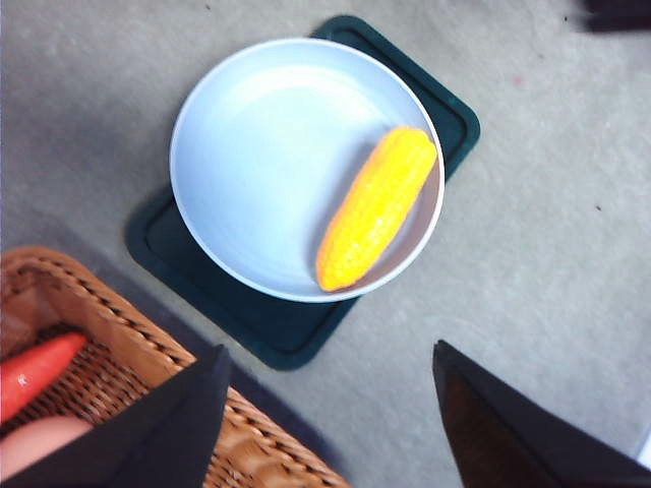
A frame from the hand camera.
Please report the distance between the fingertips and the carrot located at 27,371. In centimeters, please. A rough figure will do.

24 cm

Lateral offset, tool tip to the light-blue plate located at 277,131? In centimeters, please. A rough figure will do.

left 5 cm

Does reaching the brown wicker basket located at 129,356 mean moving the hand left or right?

left

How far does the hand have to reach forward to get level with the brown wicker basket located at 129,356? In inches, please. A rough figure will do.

6 in

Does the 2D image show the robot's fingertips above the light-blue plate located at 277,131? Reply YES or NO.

NO

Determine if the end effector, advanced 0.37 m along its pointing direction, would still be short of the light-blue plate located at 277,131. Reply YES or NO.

NO

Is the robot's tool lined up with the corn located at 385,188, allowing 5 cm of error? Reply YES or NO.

YES

